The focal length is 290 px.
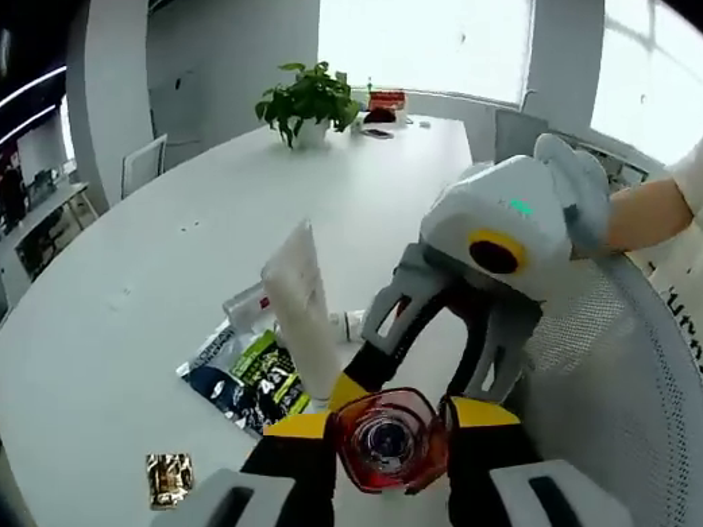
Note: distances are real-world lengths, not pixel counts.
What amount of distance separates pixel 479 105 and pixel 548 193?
2.404 m

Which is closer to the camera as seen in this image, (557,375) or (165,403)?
(557,375)

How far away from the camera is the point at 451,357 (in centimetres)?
29.4

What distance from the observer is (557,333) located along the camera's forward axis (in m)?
0.245

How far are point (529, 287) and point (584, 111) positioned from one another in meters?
2.631

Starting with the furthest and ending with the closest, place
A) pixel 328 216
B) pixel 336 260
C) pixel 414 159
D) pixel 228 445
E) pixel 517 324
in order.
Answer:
1. pixel 414 159
2. pixel 328 216
3. pixel 336 260
4. pixel 228 445
5. pixel 517 324

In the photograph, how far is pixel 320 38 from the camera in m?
1.916

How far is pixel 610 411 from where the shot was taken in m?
0.140

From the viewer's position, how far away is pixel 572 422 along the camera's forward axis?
17.7cm

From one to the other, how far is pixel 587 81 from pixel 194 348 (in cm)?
282.3

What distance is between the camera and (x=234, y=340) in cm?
32.2

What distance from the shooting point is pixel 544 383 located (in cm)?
23.9

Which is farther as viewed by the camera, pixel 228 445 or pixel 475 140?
pixel 475 140

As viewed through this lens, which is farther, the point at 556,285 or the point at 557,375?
the point at 557,375

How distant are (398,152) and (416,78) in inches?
62.76

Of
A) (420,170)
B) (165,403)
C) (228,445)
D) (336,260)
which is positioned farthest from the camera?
(420,170)

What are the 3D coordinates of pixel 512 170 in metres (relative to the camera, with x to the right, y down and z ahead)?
(0.067, -0.040, 0.102)

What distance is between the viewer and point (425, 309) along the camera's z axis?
0.156 metres

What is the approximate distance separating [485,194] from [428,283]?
0.071 metres

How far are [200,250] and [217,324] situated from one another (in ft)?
0.692

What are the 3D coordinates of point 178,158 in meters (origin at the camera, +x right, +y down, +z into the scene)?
(-2.176, -1.292, 2.893)

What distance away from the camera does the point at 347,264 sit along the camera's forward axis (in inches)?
17.23

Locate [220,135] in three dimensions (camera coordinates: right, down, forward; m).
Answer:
(-1.453, -1.374, 2.639)
